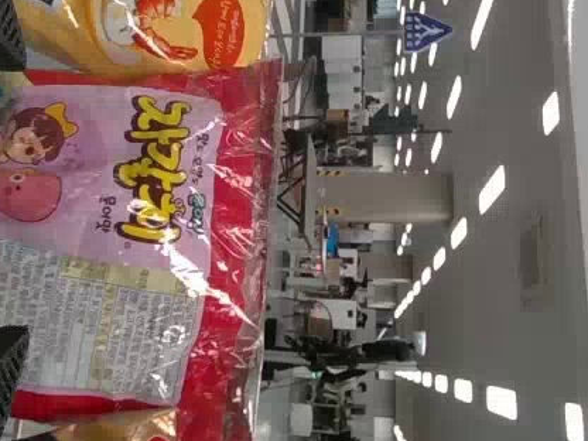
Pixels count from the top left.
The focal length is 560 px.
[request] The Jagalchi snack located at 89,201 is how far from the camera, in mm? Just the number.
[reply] 209
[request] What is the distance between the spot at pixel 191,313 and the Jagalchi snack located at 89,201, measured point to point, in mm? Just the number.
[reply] 61
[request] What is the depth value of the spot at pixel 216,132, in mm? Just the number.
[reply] 239
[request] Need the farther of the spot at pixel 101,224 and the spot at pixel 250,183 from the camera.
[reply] spot at pixel 250,183
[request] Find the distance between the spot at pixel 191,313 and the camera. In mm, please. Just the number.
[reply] 226
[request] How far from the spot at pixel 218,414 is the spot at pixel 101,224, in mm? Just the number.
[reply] 93
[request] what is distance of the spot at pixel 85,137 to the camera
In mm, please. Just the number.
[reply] 222
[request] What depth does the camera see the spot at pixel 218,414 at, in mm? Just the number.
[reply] 232
